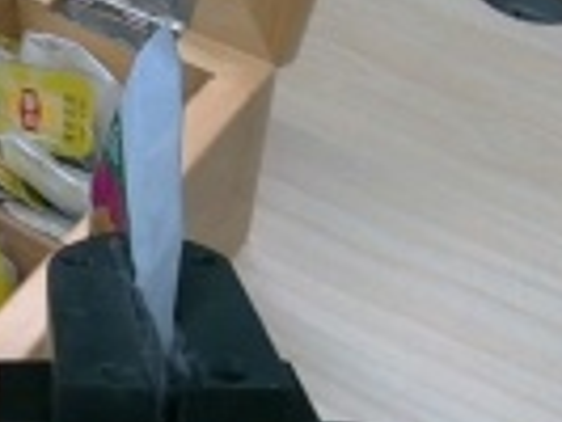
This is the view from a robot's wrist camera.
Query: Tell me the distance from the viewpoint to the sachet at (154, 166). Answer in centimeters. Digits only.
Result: 8.9
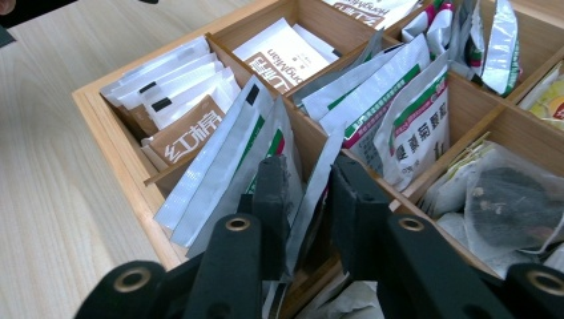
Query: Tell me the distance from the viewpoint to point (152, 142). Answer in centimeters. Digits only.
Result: 15.8
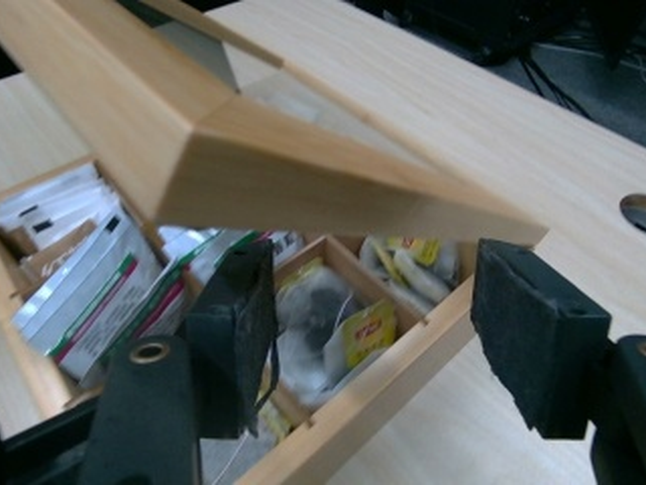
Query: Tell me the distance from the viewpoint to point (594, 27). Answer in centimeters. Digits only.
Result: 163.3
